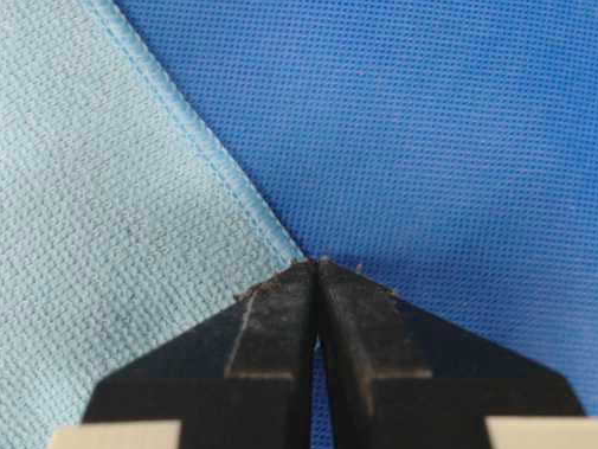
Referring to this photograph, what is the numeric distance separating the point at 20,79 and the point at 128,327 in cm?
6.4

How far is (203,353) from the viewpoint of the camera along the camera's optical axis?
10.0 cm

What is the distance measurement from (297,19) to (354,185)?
0.142 feet

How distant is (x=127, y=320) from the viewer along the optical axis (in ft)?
0.569

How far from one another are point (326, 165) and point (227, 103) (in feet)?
0.091

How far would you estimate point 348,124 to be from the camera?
0.613ft

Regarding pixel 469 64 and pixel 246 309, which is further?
pixel 469 64

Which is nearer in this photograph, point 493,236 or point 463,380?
point 463,380

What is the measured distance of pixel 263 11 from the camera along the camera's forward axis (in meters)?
0.191

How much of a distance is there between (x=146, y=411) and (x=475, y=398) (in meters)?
0.037

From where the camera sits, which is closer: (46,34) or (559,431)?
(559,431)

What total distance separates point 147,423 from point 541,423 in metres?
0.041

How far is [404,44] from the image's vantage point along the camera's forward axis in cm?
19.1

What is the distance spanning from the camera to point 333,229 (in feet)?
0.598

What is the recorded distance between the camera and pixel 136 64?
0.185 m

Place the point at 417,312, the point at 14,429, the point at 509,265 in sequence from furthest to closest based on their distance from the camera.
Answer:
the point at 509,265 > the point at 417,312 > the point at 14,429

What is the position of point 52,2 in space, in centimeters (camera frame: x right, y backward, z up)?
(-5.9, -18.6, 5.3)

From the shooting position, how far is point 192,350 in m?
0.101

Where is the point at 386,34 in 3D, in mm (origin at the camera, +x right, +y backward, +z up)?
(21, -191, 46)

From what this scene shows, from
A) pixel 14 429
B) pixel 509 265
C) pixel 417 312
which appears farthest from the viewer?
pixel 509 265

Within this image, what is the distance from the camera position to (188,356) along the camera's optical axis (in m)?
0.099

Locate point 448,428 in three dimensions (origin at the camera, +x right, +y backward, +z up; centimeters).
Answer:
(1.6, -8.4, -2.2)

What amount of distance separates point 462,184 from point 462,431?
0.359ft
